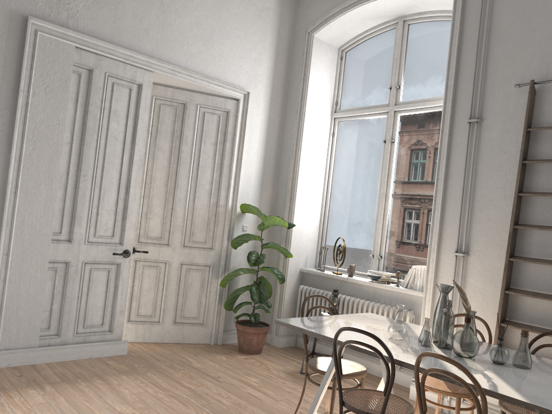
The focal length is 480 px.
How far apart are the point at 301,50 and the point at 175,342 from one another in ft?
12.3

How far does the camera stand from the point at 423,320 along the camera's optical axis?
4355mm

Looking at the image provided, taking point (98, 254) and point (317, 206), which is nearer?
point (98, 254)

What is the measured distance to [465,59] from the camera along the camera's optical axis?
4.34 metres

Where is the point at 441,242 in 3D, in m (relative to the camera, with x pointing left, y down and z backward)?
(-1.48, 0.31, -4.31)

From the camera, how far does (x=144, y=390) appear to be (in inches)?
151

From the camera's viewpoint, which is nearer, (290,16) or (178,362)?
(178,362)

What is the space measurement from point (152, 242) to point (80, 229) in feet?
3.18

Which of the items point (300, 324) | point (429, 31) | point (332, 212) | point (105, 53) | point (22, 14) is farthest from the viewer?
point (332, 212)

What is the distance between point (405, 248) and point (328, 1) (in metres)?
3.00

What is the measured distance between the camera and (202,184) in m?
5.45

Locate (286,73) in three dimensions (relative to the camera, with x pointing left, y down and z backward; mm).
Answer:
(-129, -1666, -6031)

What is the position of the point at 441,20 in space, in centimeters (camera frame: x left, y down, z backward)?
(-175, -197, -514)

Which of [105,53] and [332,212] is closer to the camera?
[105,53]

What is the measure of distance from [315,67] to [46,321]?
401cm

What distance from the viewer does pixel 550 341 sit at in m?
3.59

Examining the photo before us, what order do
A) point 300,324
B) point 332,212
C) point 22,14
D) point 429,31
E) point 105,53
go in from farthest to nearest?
1. point 332,212
2. point 429,31
3. point 105,53
4. point 22,14
5. point 300,324

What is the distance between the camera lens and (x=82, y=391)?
368 cm

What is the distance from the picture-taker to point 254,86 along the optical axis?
18.7ft

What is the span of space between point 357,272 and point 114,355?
108 inches

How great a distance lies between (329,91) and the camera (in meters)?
6.04

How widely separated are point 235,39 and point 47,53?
2078 mm

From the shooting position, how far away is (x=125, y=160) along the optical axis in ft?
15.5
